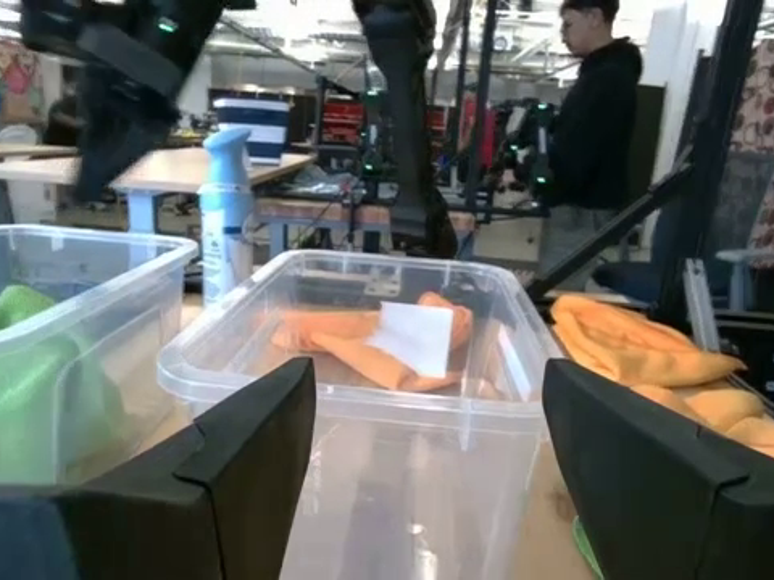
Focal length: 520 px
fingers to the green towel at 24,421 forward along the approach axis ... 138 mm.
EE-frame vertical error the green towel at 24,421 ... Down 102 mm.
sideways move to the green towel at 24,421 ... Left 204 mm.
